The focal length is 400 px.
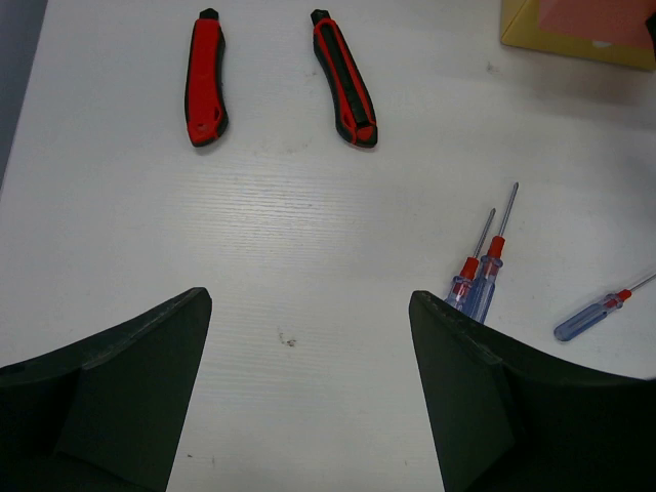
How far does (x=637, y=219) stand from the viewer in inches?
15.65

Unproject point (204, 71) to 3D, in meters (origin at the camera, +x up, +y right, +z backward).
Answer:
(0.178, -0.117, -0.390)

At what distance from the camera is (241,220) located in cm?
38.2

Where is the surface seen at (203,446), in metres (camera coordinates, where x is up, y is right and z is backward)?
(-0.166, -0.103, -0.341)

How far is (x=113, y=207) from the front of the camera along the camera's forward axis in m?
0.38

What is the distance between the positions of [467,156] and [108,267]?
0.36 meters

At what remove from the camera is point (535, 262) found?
0.39 metres

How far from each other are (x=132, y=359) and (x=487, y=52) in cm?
47.1

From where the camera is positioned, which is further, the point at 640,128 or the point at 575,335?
the point at 640,128

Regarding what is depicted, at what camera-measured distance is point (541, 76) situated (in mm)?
426

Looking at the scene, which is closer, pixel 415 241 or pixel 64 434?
pixel 64 434

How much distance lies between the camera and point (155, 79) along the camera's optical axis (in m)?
0.41

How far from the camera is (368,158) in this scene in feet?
1.31

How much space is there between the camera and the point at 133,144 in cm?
39.3

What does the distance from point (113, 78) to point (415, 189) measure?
0.33m

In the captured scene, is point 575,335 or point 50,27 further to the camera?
point 50,27

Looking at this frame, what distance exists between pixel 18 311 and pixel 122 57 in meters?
0.27
